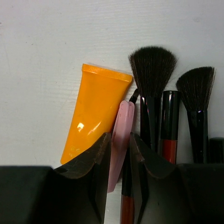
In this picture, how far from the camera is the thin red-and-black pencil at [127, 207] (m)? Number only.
0.149
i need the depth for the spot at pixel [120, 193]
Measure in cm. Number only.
16.3
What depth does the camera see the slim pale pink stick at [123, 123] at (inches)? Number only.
5.6
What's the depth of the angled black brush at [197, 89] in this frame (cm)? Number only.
13.5
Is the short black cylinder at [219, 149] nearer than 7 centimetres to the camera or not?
nope
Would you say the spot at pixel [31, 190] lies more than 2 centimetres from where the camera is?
yep
